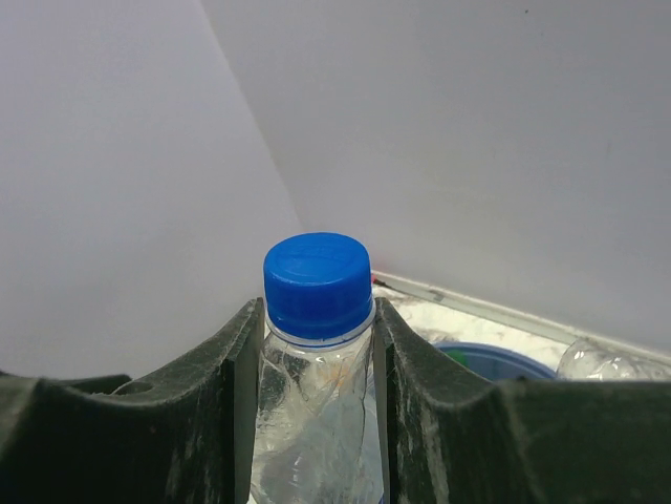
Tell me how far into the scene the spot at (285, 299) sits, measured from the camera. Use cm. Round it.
11 centimeters

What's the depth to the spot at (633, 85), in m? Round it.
0.44 meters

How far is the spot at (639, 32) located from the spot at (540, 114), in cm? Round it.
13 centimeters

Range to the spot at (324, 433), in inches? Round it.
5 inches

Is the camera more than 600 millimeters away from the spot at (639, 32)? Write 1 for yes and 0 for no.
0

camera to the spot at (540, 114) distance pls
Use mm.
522 millimeters

